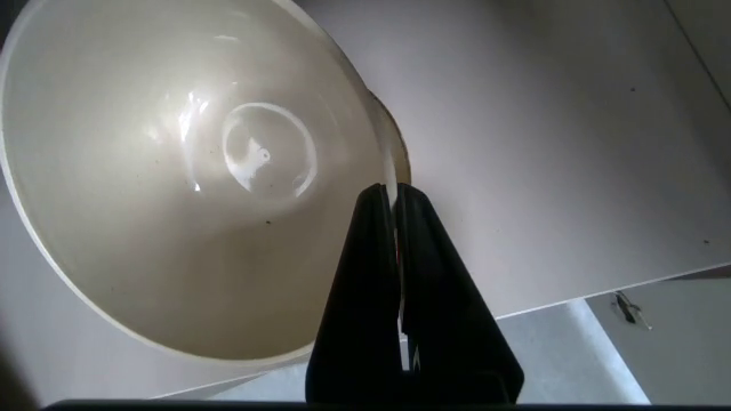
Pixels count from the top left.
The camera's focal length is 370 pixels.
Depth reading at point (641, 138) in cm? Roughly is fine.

17 cm

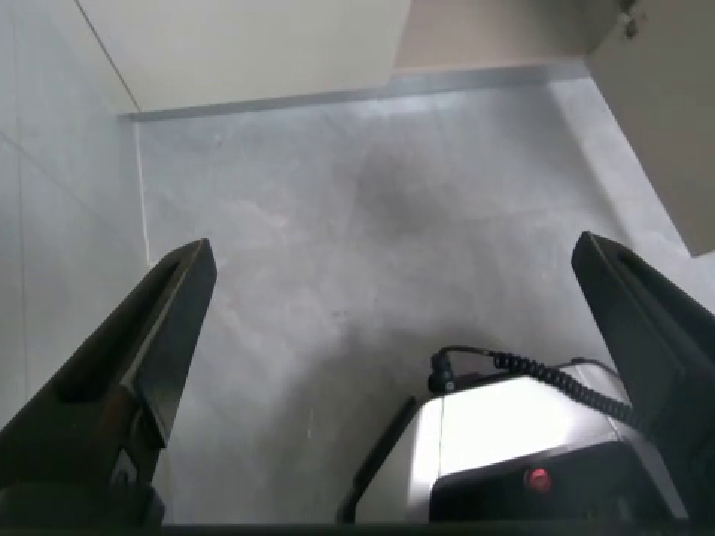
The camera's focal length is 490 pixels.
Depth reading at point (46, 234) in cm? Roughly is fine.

45 cm

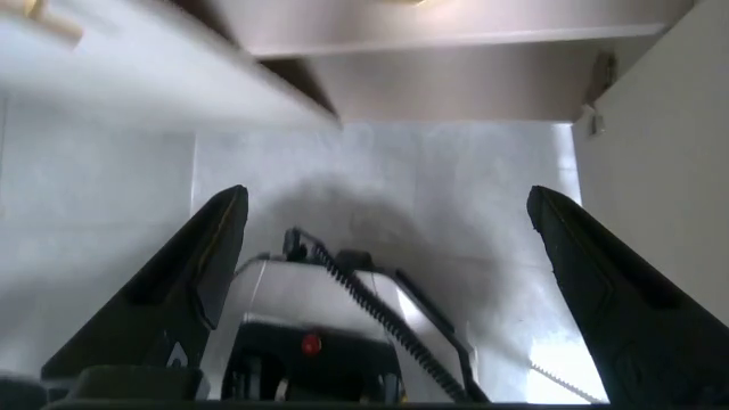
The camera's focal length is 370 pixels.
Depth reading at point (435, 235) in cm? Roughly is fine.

72 cm

